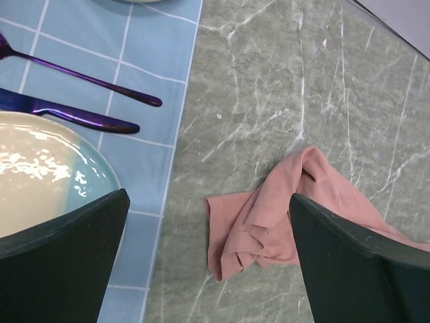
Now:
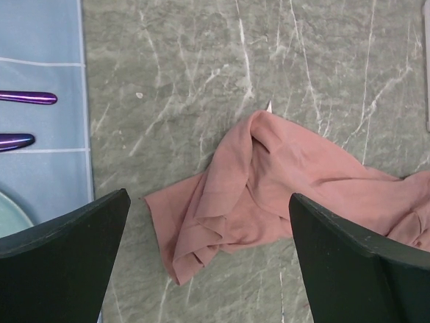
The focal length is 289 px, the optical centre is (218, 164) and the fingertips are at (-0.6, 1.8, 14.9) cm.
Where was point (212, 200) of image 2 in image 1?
[261, 212]
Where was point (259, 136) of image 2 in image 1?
[308, 167]
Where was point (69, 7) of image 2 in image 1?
[187, 41]
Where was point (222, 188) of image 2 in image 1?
[271, 204]
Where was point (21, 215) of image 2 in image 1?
[117, 184]
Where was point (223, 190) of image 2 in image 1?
[271, 206]
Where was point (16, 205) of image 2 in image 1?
[115, 175]
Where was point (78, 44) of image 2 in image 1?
[187, 68]
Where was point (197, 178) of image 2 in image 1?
[248, 194]
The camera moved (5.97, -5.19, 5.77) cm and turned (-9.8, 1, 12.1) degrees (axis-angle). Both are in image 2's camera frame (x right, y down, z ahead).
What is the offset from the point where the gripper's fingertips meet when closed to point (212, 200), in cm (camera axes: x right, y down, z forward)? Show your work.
Same point in image 1: (261, 212)
Lens distortion: small
With the camera's turn undone = (261, 212) rotated by (9.8, -1, -12.1) degrees = (259, 153)
Shift in x = 259 − 212 = 47 px
Pixels from centre = 259 − 218 = 41 px
Depth = (focal length × move right − pixels from centre × move ahead) / shift = (289 × 5.97 − 41 × 5.77) / 47 = (1725.33 − 236.57) / 47 = 1488.76 / 47 = 31.7 cm
Right of the camera = (x − centre x) × depth / focal length = (212 − 218) × 31.7 / 289 = -0.7 cm
Down from the camera = (y − centre y) × depth / focal length = (200 − 164) × 31.7 / 289 = 3.9 cm
From the fingertips = (right, down, depth) − fingertips = (-0.7, 3.9, 31.7) − (-0.6, 1.8, 14.9) = (-0.1, 2.1, 16.8) cm
Is that point where the fingertips would close? no
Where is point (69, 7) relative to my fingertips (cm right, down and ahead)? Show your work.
Same point in image 1: (187, 41)
Lens distortion: small
With the camera's turn undone = (187, 41) rotated by (9.8, -1, -12.1) degrees = (146, -12)
Shift in x = 146 − 69 = 77 px
Pixels from centre = 146 − 218 = -72 px
Depth = (focal length × move right − pixels from centre × move ahead) / shift = (289 × 5.97 − (-72) × 5.77) / 77 = (1725.33 − (-415.44)) / 77 = 2140.77 / 77 = 27.8 cm
Right of the camera ≈ -14.6 cm
Down from the camera ≈ -15.3 cm
From the fingertips = (right, down, depth) − fingertips = (-14.6, -15.3, 27.8) − (-0.6, 1.8, 14.9) = (-14.0, -17.1, 12.9) cm
Is that point where the fingertips would close? no
